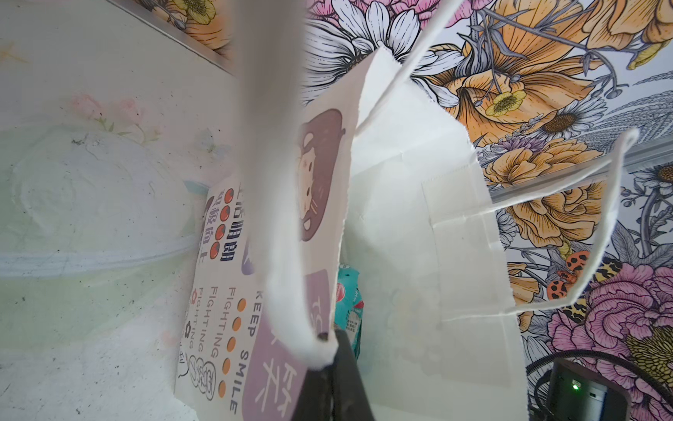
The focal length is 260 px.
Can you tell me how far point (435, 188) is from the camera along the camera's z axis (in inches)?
9.31

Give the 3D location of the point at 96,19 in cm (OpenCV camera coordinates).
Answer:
(-28.5, -21.2, 29.5)

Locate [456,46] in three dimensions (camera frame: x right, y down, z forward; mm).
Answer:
(184, -234, 390)

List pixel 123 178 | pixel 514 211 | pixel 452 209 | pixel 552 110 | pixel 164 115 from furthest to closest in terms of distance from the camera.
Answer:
pixel 514 211, pixel 552 110, pixel 164 115, pixel 123 178, pixel 452 209

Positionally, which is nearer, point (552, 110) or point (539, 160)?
point (552, 110)

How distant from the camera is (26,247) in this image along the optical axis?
218 mm

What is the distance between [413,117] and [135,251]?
11.60 inches

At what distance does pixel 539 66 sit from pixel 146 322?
63.1cm

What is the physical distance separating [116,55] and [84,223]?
19.4 cm

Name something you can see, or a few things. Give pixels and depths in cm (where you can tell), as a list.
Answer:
- paper bag (413, 217): 25.0 cm
- teal packet (348, 298)

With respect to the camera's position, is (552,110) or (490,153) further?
(490,153)

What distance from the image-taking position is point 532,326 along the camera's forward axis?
2.193 ft

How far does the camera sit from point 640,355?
53.1cm

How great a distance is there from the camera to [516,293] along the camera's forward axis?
2.328 feet

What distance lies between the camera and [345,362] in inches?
3.10

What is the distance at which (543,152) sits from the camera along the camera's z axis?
60.9cm

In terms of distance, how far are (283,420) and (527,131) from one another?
2.149 ft

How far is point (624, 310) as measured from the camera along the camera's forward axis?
56.0cm
